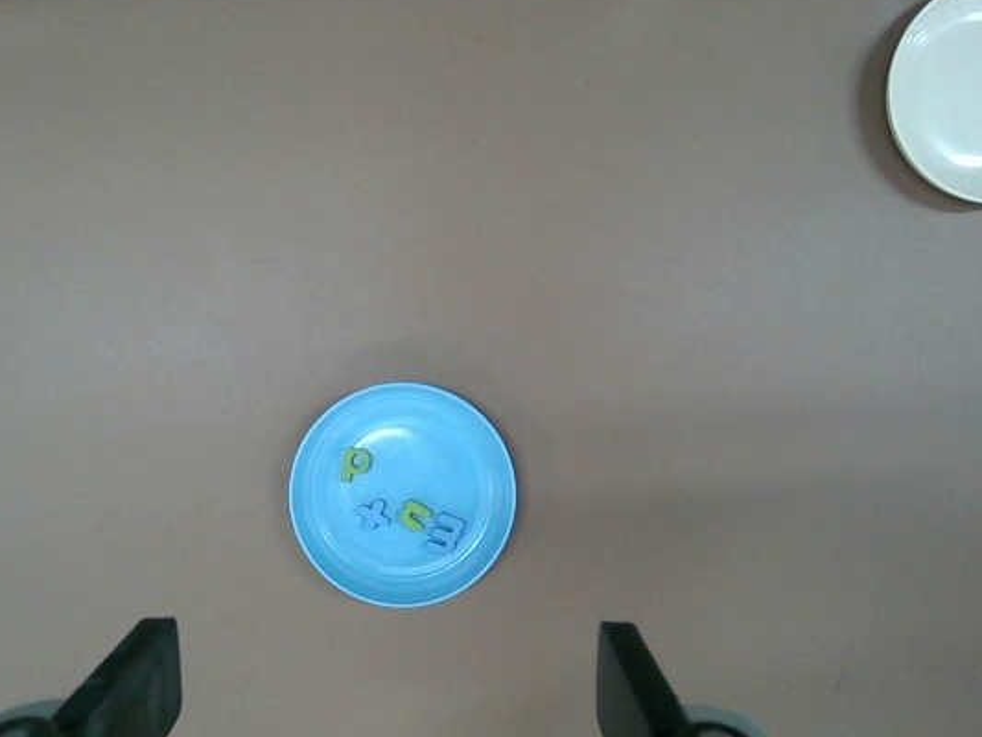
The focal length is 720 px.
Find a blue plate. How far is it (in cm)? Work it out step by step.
Pixel: (400, 487)
Edge pixels: (290, 495), (514, 495)
Size in the image = 514 - 290 = 224 px
Real size ≈ 19.8 cm
Depth = focal length * real size / size in the image = 720 * 19.8 / 224 = 63.6 cm
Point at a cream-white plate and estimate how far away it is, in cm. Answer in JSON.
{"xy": [953, 70], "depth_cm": 63.4}
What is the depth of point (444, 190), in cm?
64.5
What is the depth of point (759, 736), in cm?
66.2
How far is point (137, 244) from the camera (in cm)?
64.3
